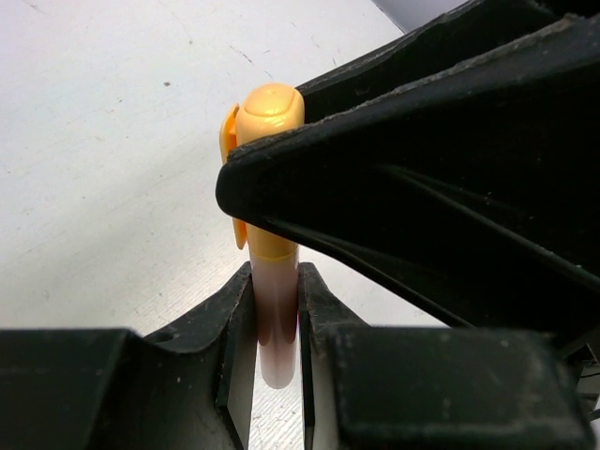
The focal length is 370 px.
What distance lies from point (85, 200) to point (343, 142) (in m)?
0.34

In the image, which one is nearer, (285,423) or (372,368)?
(372,368)

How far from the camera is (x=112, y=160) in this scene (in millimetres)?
360

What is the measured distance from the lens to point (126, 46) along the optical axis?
415mm

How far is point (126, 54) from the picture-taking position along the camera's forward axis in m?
0.41

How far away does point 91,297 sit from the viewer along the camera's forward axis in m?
0.31

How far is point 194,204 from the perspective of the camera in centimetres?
37.0

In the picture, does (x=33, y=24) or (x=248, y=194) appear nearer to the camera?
(x=248, y=194)

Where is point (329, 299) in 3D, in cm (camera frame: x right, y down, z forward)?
(1.0, 1.9, 10.1)

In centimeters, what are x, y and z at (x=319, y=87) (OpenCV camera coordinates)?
(0.7, -3.6, 9.3)

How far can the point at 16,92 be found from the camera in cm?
35.6

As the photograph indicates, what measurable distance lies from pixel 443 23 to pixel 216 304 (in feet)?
0.29

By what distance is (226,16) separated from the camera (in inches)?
18.93

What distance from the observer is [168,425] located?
0.04 meters

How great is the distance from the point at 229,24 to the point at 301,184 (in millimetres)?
483

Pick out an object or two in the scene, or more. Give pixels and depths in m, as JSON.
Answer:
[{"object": "orange-capped stick", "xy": [270, 117], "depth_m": 0.080}]

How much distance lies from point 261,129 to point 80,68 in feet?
1.33

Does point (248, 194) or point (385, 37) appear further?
point (385, 37)
